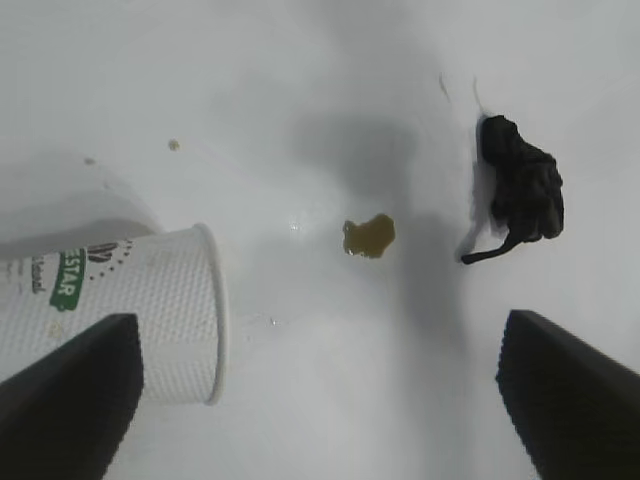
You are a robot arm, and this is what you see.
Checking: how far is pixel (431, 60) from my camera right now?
39.0 cm
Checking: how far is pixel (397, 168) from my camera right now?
37.8 cm
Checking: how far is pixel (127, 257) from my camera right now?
22.5 cm
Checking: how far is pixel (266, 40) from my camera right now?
32.0 cm
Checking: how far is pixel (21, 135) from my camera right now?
25.5 cm
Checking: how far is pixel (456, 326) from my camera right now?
41.8 cm
